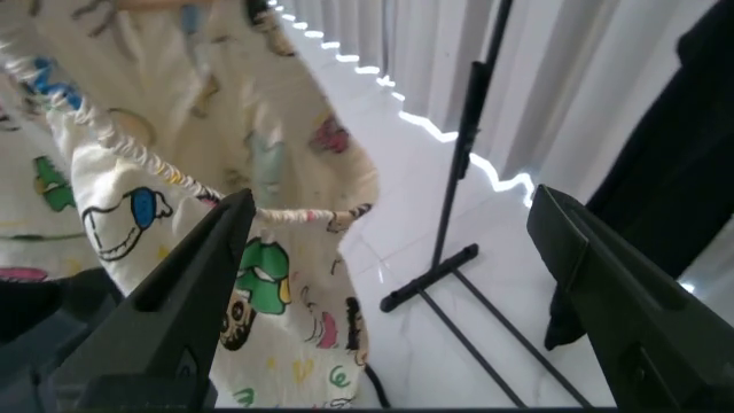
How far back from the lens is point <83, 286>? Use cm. 37 cm
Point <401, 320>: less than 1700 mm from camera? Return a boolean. true
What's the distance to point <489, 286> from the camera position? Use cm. 122 cm
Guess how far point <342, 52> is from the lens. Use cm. 215 cm
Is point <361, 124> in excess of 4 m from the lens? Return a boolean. false
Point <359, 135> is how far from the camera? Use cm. 172 cm
